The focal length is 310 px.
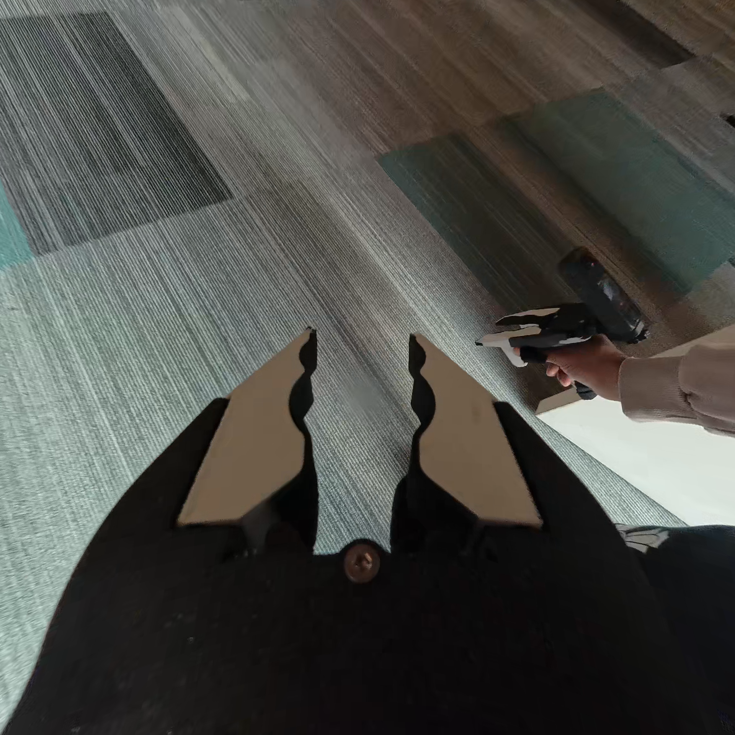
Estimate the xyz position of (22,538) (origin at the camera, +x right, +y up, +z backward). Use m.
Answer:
(-0.562, -0.279, -0.503)

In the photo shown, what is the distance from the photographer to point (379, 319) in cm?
77.4

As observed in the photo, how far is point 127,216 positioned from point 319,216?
0.47 meters

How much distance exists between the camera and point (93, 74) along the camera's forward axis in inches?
36.26

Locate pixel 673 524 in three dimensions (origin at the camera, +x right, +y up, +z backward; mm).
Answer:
(687, -353, -692)

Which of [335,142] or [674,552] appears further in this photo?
[335,142]

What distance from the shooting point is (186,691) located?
0.04 m

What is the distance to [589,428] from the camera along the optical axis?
0.64 meters

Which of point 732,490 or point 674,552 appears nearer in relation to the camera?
point 674,552

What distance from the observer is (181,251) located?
29.54 inches

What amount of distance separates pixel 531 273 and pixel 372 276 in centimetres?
48.8

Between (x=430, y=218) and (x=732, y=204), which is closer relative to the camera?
(x=430, y=218)

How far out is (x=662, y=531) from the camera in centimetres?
40.4

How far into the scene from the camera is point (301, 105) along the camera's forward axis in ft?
3.38

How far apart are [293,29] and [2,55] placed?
916 millimetres

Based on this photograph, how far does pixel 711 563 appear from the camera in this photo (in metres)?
0.30

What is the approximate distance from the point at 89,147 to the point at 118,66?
36.9 centimetres
